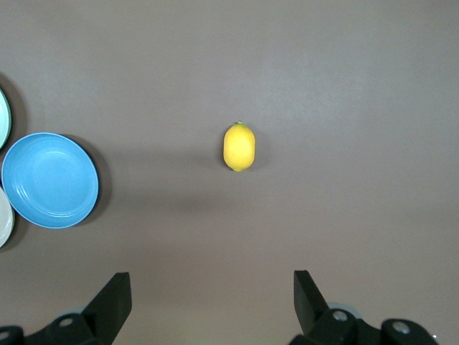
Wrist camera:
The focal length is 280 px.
Check whether the lemon located at [239, 138] sits less than 200 millimeters away from the jaw tips.
No.
